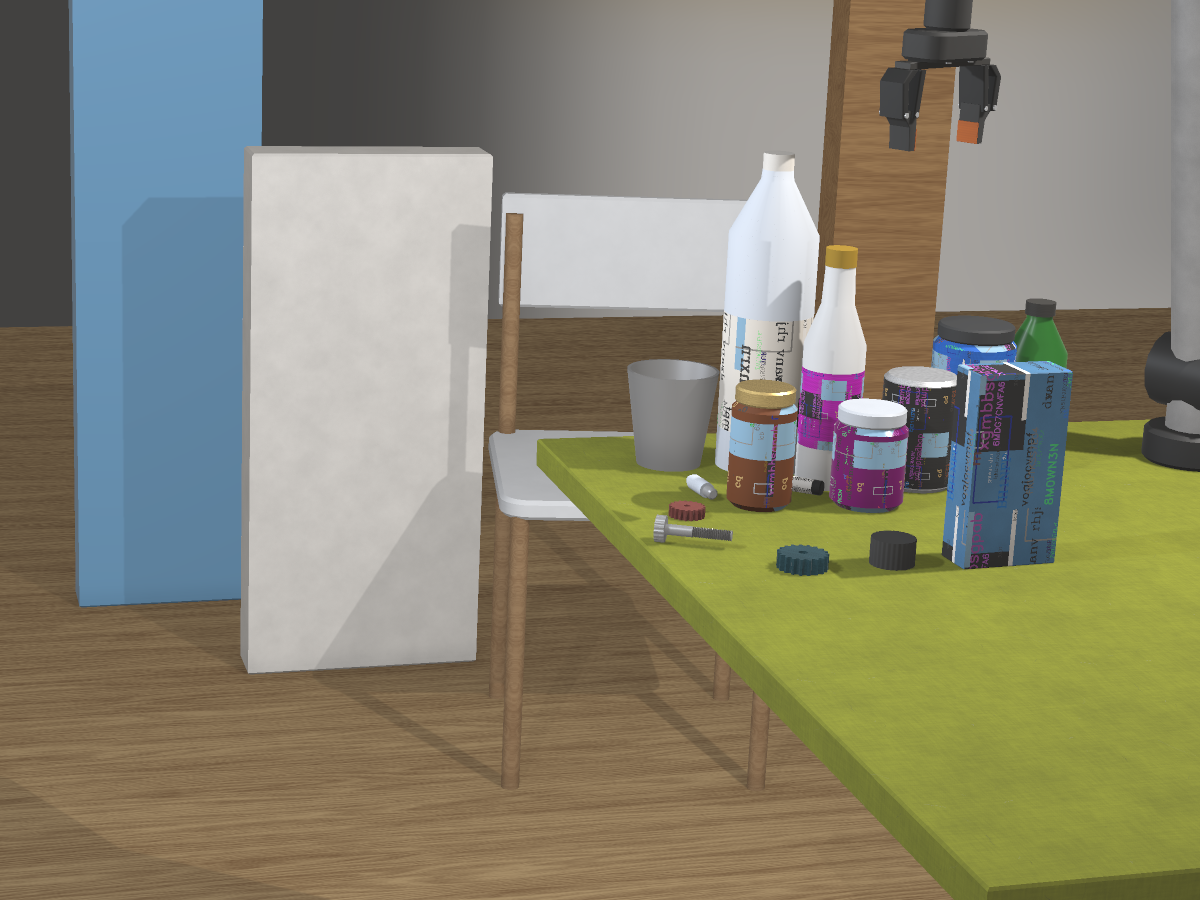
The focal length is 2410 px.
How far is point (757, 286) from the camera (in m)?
2.304
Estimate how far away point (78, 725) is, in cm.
383.7
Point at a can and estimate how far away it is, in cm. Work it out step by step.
Pixel: (925, 423)
Edge pixels: (910, 492), (921, 367)
Span in the image = sqrt((921 - 910)^2 + (492 - 367)^2) = 125 px
True span ≈ 12.0 cm
Depth = focal length * true span / span in the image = 2410 * 12.0 / 125 = 231.4 cm
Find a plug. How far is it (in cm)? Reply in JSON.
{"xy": [701, 486], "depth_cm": 226.4}
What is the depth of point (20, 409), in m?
5.720
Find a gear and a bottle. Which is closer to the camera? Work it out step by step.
Gear: at (802, 560), depth ≈ 204.8 cm
Bottle: at (830, 365), depth ≈ 228.0 cm
Compare the depths: 204.8 < 228.0
Answer: gear
